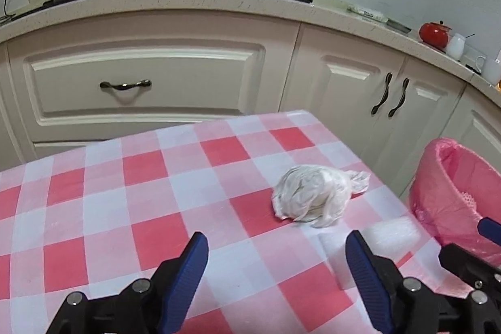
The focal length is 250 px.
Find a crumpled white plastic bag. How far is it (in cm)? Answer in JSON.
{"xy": [313, 199], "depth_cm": 23.7}
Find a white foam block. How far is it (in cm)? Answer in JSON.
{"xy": [383, 245], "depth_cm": 17.5}
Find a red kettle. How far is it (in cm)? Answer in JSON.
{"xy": [434, 32], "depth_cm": 77.9}
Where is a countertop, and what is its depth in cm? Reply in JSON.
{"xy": [238, 1], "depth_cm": 37.2}
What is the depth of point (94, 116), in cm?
48.3
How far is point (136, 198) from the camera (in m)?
0.250
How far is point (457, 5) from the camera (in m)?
0.728
